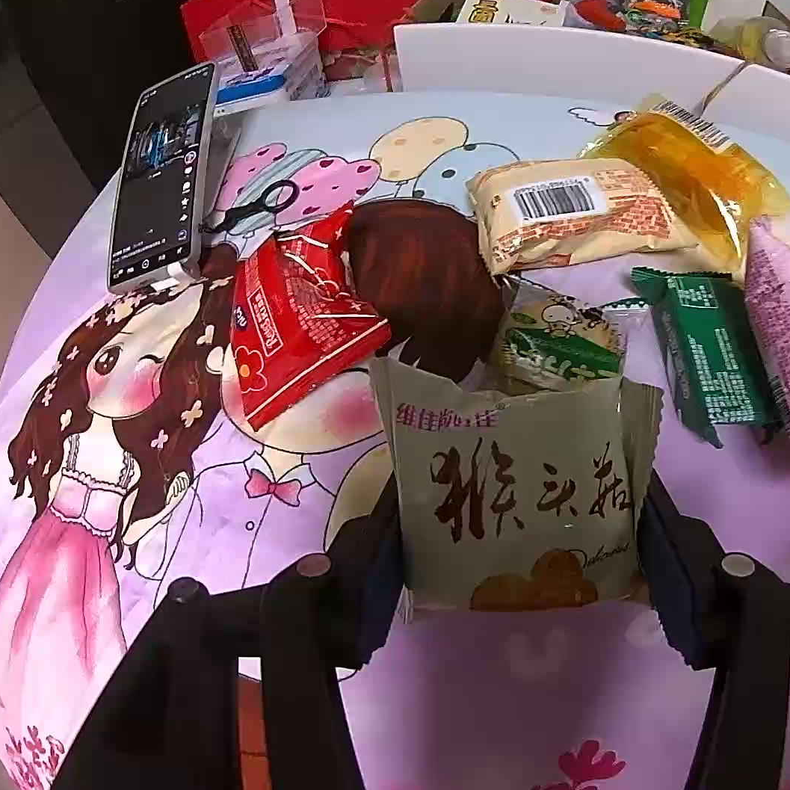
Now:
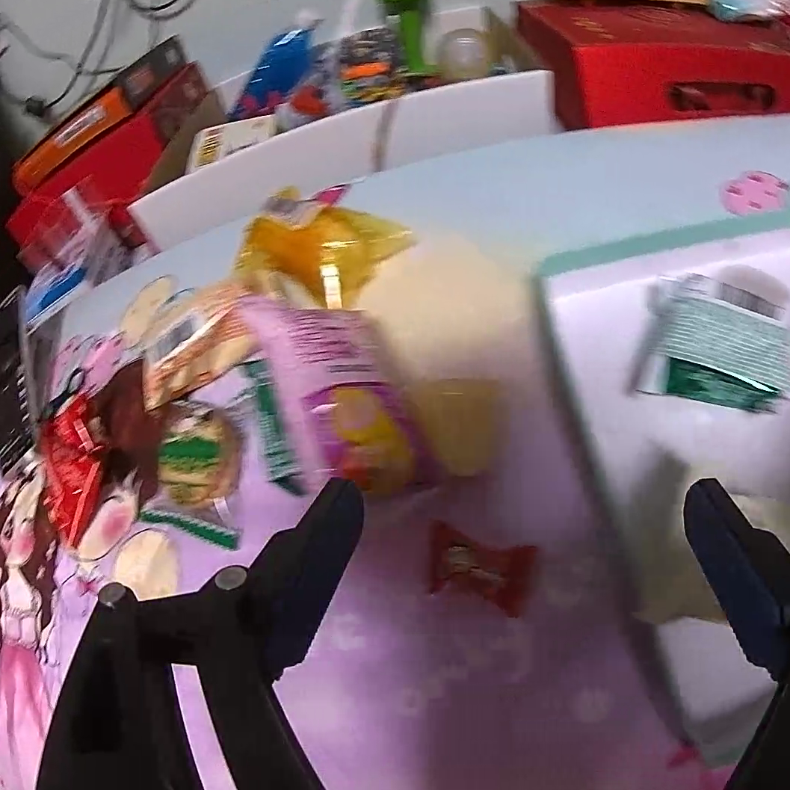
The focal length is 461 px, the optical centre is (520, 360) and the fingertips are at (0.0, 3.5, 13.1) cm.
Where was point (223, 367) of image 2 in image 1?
[584, 257]
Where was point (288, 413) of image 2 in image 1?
out of view
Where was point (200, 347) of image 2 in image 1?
[588, 226]
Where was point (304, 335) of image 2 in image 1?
out of view
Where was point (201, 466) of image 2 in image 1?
[587, 375]
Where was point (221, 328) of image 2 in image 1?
[618, 215]
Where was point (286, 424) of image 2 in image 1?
out of view
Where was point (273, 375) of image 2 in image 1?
out of view
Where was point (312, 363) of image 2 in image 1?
out of view
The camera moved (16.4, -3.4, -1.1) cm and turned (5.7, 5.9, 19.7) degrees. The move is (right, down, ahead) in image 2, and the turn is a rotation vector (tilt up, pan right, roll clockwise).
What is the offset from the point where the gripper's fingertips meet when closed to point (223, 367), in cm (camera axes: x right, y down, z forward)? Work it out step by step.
Match in image 1: (584, 257)
Lens distortion: too large to triangulate
Estimated depth: about 22.4 cm
Right of the camera: about -17.0 cm
Down from the camera: about 0.4 cm
From the fingertips = (right, down, depth) - fingertips = (-17.0, 0.4, 22.4) - (0.0, 3.5, 13.1) = (-17.0, -3.1, 9.3) cm
Would closing now pinch that exact spot? no
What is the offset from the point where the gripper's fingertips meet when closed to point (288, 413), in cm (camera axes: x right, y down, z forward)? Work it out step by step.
Match in image 1: out of view, so can't triangulate
Estimated depth: about 14.6 cm
Right of the camera: about -8.1 cm
Down from the camera: about 1.8 cm
From the fingertips = (right, down, depth) - fingertips = (-8.1, 1.8, 14.6) - (0.0, 3.5, 13.1) = (-8.1, -1.7, 1.5) cm
Would closing now pinch that exact spot? no
